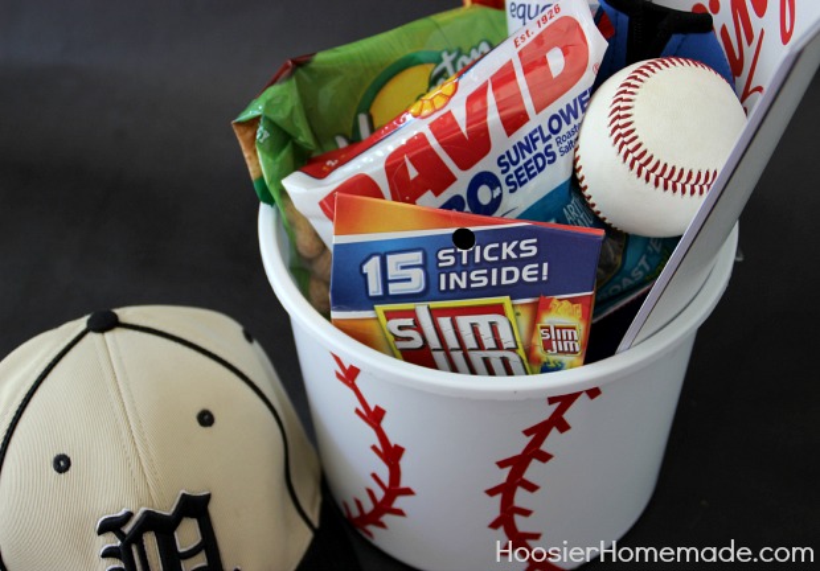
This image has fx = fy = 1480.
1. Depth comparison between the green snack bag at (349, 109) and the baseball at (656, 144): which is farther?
green snack bag
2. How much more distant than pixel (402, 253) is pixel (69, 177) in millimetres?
345
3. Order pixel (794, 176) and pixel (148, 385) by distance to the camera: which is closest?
pixel (148, 385)
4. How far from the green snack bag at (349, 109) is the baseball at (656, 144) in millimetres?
178
